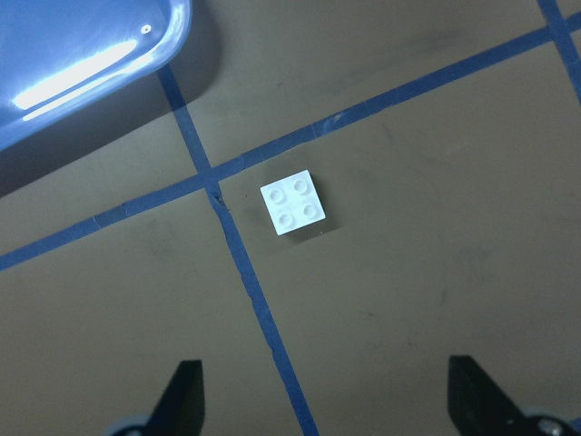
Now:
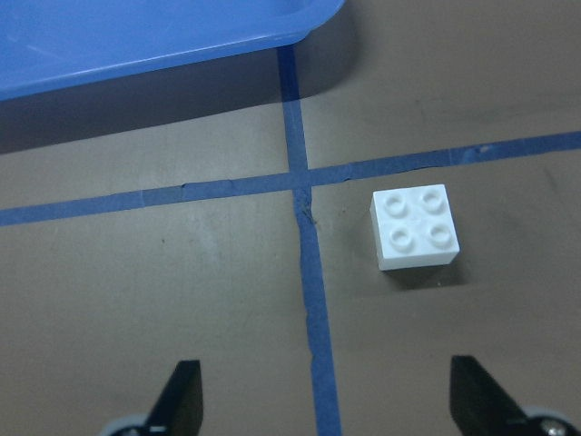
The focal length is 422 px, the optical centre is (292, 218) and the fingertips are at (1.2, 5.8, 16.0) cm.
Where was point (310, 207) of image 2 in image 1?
[221, 198]
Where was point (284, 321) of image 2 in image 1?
[227, 283]
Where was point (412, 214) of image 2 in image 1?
[289, 199]
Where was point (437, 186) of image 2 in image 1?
[302, 172]
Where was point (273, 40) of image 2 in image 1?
[152, 66]
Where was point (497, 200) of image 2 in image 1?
[351, 159]
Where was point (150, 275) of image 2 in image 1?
[127, 278]
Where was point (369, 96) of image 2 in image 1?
[240, 88]
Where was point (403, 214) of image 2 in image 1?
[283, 201]
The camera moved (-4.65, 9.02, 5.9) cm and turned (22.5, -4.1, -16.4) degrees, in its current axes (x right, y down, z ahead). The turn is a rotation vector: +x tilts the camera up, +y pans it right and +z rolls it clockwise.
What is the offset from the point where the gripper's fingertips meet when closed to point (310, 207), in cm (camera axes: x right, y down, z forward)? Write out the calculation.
Match in image 1: (221, 198)
Lens distortion: small
Without the rotation = (221, 198) rotated by (-22.5, 4.1, 16.4) degrees = (233, 350)
Parallax in y = 350 - 207 = 143 px
Pixels from centre = 350 - 218 = 132 px
Depth = (focal length * move down - pixels from centre * move ahead) / parallax = (422 * 9.02 - 132 * 5.9) / 143 = (3806.44 - 778.8) / 143 = 3027.64 / 143 = 21.2 cm
Right of the camera = (x - centre x) * depth / focal length = (310 - 292) * 21.2 / 422 = 0.9 cm
Down from the camera = (y - centre y) * depth / focal length = (207 - 218) * 21.2 / 422 = -0.6 cm
From the fingertips = (right, down, depth) - fingertips = (0.9, -0.6, 21.2) - (1.2, 5.8, 16.0) = (-0.3, -6.4, 5.2) cm
Would the fingertips close on that exact spot? no
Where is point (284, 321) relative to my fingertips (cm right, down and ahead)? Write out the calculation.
Match in image 1: (227, 283)
Lens distortion: small
Without the rotation = (227, 283) rotated by (-22.5, 4.1, 16.4) degrees = (207, 449)
Parallax in y = 449 - 321 = 128 px
Pixels from centre = 449 - 218 = 231 px
Depth = (focal length * move down - pixels from centre * move ahead) / parallax = (422 * 9.02 - 231 * 5.9) / 128 = (3806.44 - 1362.9) / 128 = 2443.54 / 128 = 19.1 cm
Right of the camera = (x - centre x) * depth / focal length = (284 - 292) * 19.1 / 422 = -0.4 cm
Down from the camera = (y - centre y) * depth / focal length = (321 - 218) * 19.1 / 422 = 4.7 cm
From the fingertips = (right, down, depth) - fingertips = (-0.4, 4.7, 19.1) - (1.2, 5.8, 16.0) = (-1.6, -1.1, 3.1) cm
Would the fingertips close on that exact spot? no
